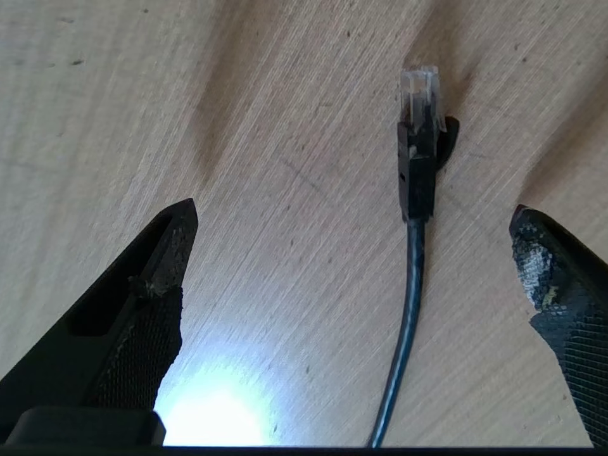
### the depth at the surface at column 79, row 378? [meters] Roughly is fine. Digits only.
0.06

### Compute the depth of the table at column 73, row 95 in camera coordinates. [meters] Roughly is fine. Digits only.
0.12

### What distance is the surface at column 17, row 351 from the camera at? [meters] Roughly is fine. Digits only.
0.18

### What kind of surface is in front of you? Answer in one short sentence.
It is a light brown wooden surface with visible grain.

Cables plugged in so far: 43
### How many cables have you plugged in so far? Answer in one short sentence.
I have plugged in 43 cables so far.

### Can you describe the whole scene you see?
A dark cable with a clear plastic plug at its end lies on a wood-grain surface. Two black gripper fingers reach in from the left and right sides, and a bright patch of light shows near the bottom.

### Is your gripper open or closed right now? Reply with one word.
Open

### What depth does the camera see the surface at column 582, row 339 at? [meters] Roughly is fine. Digits only.
0.08

